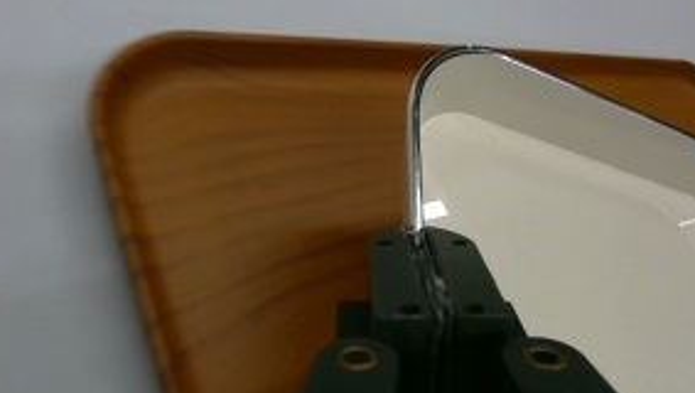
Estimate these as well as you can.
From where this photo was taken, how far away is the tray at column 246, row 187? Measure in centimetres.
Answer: approx. 16.0 cm
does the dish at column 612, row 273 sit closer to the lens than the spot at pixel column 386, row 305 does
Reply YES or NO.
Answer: NO
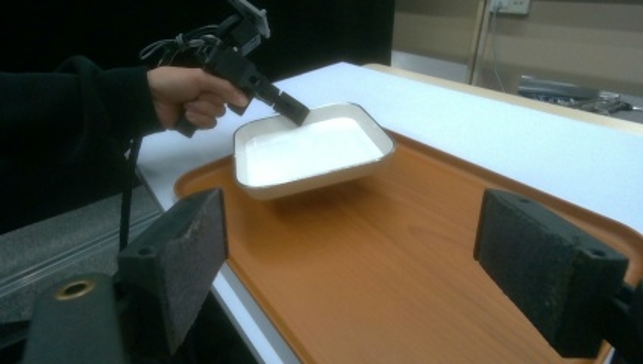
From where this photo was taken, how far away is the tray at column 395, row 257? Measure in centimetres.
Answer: approx. 27.4 cm
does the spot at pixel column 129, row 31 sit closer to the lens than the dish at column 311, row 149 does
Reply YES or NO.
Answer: NO
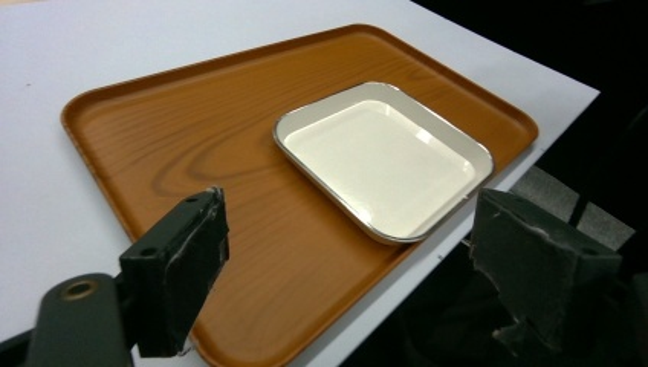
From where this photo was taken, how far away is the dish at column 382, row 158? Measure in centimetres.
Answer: approx. 29.6 cm
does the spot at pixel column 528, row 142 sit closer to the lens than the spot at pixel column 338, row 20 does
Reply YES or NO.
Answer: YES
